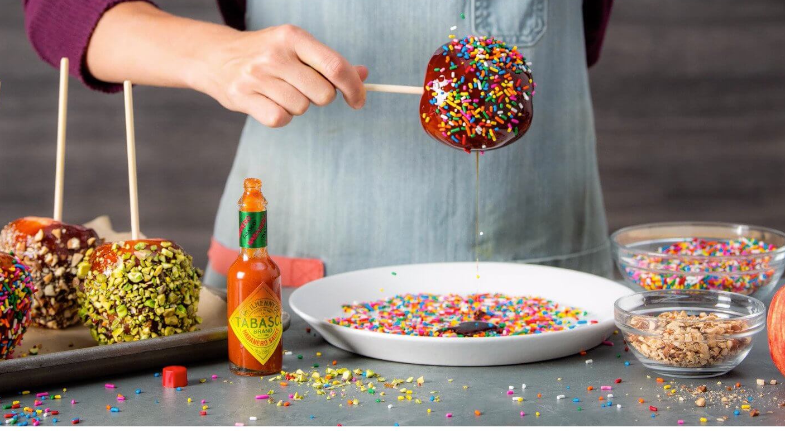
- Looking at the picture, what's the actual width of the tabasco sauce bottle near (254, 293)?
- Roughly 3.7 cm
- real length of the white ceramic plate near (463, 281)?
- Roughly 25.0 cm
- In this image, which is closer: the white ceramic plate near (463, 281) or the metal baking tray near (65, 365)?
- The metal baking tray
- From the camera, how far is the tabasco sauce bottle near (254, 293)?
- Roughly 111.3 cm
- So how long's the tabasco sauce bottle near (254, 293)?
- Roughly 13.3 cm
